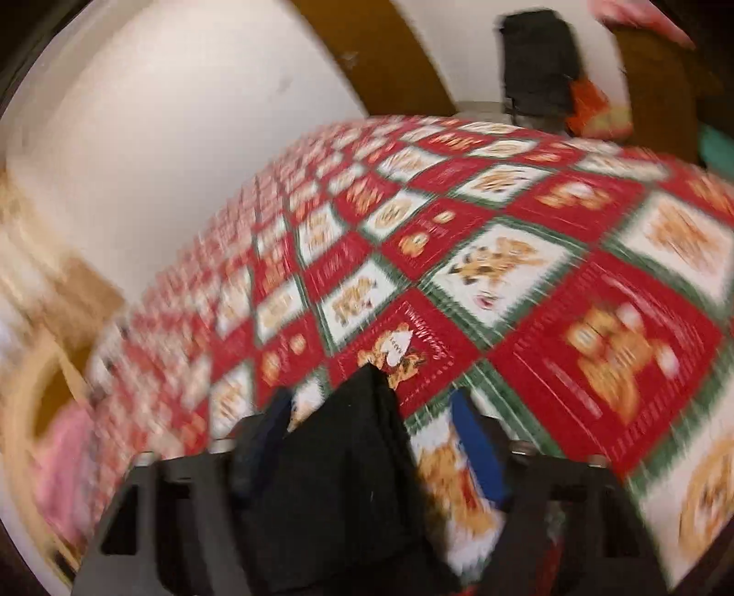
Between the spot at (x=510, y=167) and the spot at (x=410, y=187), the one closer to the camera is the spot at (x=510, y=167).
The distance from the spot at (x=430, y=84) to the spot at (x=410, y=187) is 247.5 cm.
In camera coordinates, the spot at (x=505, y=387) has a depth of 11.8 cm.
The spot at (x=335, y=248) has a depth from the camera of 35.8 cm.
